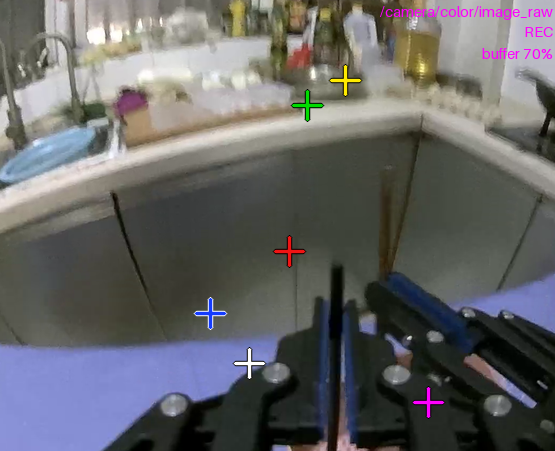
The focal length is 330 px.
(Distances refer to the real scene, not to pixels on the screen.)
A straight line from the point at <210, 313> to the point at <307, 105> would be 553 mm long.
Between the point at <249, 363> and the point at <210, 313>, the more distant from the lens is the point at <210, 313>.
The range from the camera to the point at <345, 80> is 815 mm.
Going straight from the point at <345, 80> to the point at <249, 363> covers 758 mm.
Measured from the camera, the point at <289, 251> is 790 mm away.
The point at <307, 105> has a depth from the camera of 757 mm.
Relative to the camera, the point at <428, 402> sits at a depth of 66 mm.
